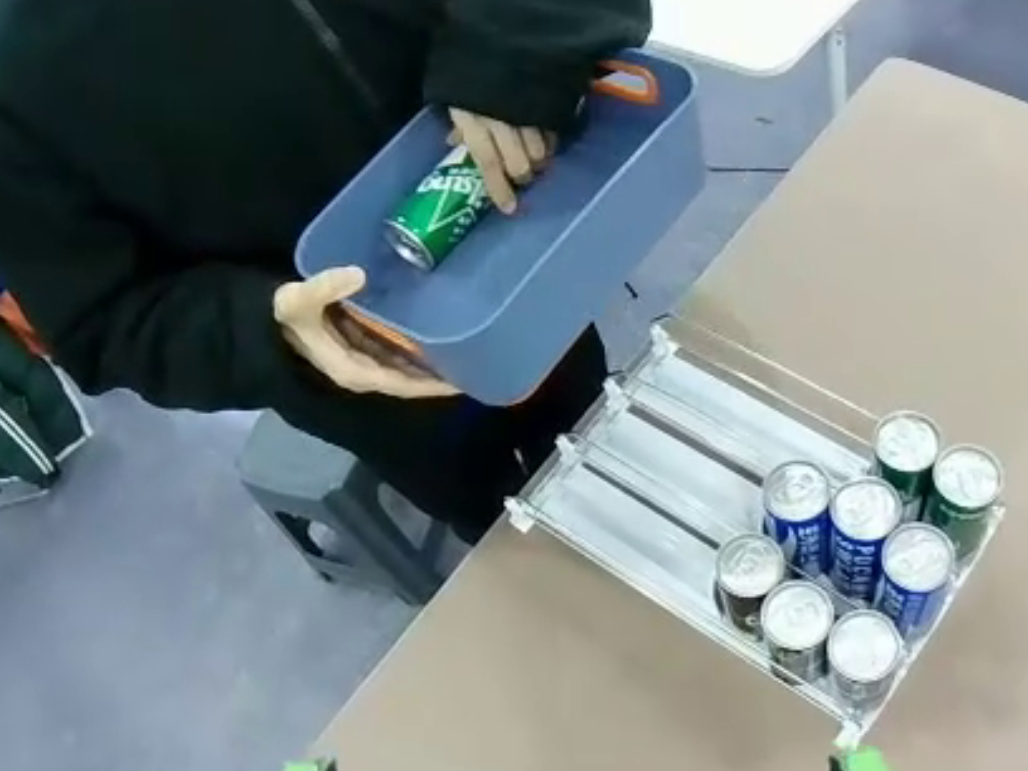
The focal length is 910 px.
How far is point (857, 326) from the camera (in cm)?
86.7
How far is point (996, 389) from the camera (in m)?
0.80
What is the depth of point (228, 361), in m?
0.65
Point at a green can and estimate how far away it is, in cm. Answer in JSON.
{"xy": [437, 217], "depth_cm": 64.2}
